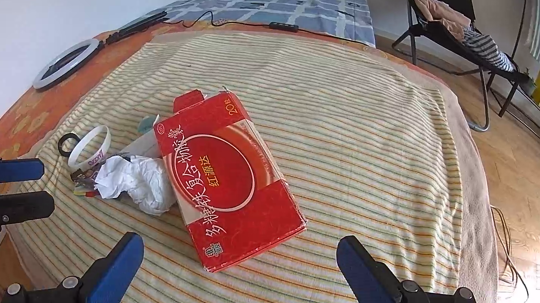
Toward the red cardboard box at column 237, row 204: must the tissue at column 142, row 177 shift left or right in the frame? Answer: right
Is the red cardboard box at column 237, row 204 thinner than 10 cm across? Answer: yes
